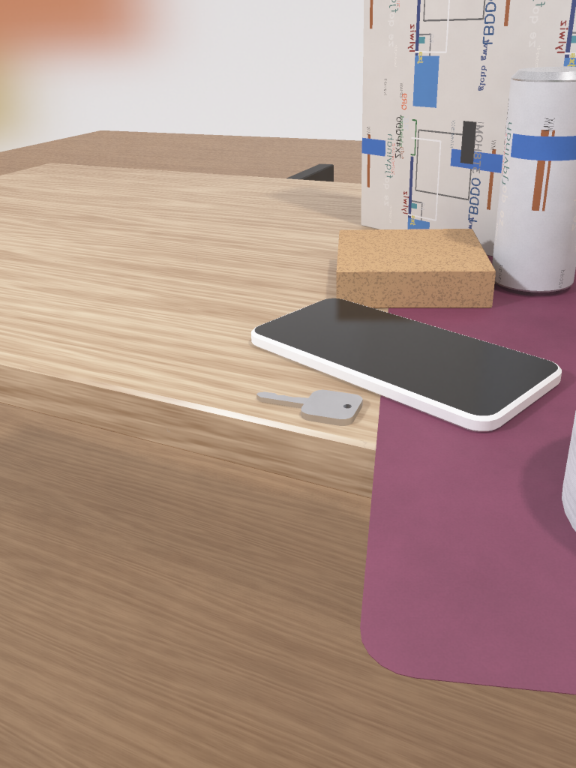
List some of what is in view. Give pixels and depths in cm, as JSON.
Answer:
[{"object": "can", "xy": [538, 184], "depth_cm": 43.1}, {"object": "phone", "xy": [411, 362], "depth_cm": 36.4}]

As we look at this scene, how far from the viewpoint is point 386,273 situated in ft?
1.454

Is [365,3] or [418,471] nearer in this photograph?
[418,471]

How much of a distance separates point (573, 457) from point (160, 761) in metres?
0.785

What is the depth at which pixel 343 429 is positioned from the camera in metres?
0.324

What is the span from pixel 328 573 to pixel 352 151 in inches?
157.11

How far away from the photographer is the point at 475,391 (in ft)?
1.096

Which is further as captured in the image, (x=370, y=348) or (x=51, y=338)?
(x=51, y=338)

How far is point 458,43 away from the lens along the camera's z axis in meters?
0.506

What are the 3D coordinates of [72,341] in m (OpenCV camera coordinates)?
(-0.128, -0.025, 0.424)

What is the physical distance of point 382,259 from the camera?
46.2 centimetres

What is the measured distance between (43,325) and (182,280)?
0.365 feet

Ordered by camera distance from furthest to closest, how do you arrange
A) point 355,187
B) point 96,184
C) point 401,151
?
point 96,184 → point 355,187 → point 401,151

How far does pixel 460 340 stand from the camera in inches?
15.22

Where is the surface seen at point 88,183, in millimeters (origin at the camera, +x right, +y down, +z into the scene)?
(-237, -238, 849)

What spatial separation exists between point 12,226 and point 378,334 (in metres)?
0.436

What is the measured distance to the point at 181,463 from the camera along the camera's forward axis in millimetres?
1443

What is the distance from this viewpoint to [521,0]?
0.462 metres
